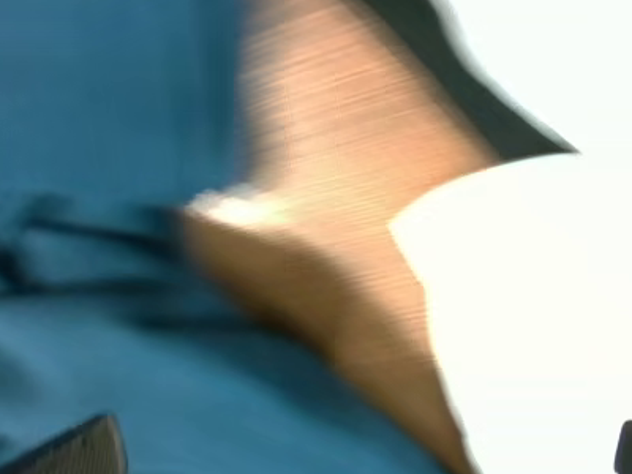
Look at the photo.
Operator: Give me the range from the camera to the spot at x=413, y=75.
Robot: Around 200 mm.
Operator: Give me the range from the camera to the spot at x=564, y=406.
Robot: Around 214 mm.
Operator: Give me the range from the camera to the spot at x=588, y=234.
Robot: Around 192 mm.
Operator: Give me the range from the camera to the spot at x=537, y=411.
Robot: Around 219 mm.
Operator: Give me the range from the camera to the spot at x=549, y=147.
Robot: Around 189 mm.
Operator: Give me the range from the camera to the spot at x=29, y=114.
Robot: Around 265 mm.
